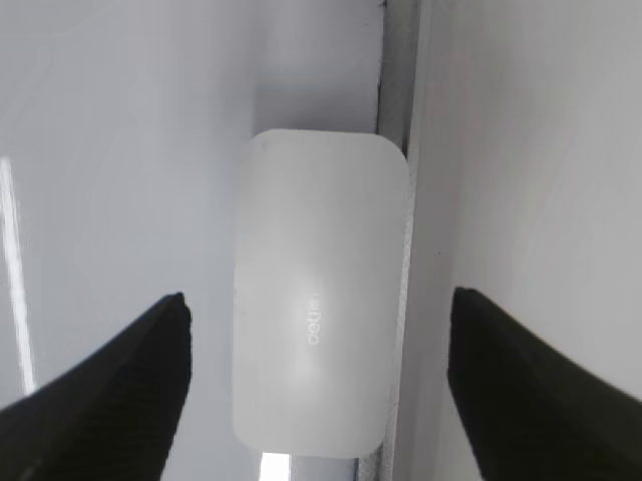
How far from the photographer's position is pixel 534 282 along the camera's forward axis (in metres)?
0.230

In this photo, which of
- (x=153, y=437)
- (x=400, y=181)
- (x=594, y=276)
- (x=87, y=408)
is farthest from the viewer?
(x=594, y=276)

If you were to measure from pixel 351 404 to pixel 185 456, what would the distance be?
0.093m

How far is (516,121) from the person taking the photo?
0.214 metres

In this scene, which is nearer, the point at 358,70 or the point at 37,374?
the point at 358,70

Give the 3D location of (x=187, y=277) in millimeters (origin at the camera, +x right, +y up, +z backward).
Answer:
(-62, -25, -225)

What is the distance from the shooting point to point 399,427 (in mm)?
248

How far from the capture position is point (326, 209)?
198 millimetres

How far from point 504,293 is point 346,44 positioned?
133mm

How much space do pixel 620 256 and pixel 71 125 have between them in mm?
250

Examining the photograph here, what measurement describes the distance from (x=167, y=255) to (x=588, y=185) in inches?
7.50

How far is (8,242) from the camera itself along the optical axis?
8.76 inches

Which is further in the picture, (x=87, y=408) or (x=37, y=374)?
(x=37, y=374)

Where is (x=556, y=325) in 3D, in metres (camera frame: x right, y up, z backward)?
(0.110, -0.049, -0.235)

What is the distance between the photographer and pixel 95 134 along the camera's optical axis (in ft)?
0.694

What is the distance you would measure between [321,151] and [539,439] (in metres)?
0.136

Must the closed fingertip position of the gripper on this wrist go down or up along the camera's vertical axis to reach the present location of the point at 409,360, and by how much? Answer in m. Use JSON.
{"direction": "down", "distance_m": 0.042}

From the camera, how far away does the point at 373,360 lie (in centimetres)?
21.4

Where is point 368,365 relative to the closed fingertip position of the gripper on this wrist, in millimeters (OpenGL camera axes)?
(21, -37, -93)

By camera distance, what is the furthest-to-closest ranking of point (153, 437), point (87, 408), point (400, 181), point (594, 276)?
point (594, 276), point (400, 181), point (153, 437), point (87, 408)

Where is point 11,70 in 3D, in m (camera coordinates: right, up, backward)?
(-0.130, 0.063, -0.206)

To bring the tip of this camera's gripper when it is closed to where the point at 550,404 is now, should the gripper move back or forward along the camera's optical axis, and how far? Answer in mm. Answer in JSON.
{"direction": "back", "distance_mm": 46}

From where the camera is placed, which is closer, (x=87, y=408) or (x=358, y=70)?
(x=87, y=408)

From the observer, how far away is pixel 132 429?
85mm

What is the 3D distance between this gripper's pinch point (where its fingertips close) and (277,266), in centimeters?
8.2

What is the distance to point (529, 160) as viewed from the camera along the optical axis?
0.218 meters

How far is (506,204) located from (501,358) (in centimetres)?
14.2
